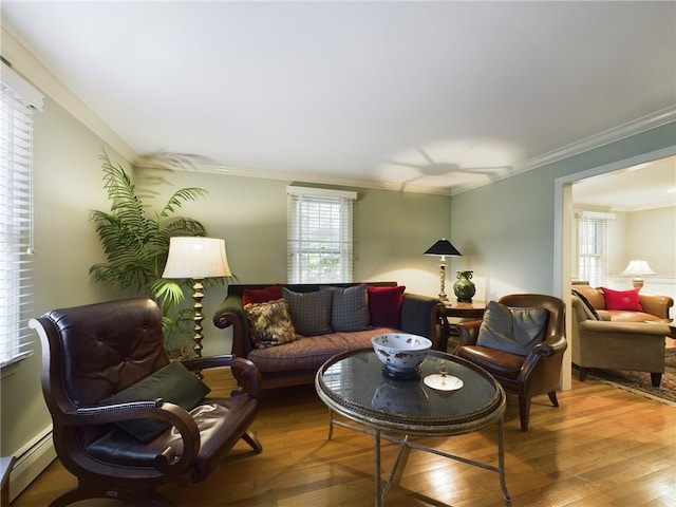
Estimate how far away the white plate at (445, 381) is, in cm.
149.1
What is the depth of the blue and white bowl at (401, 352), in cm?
151.7
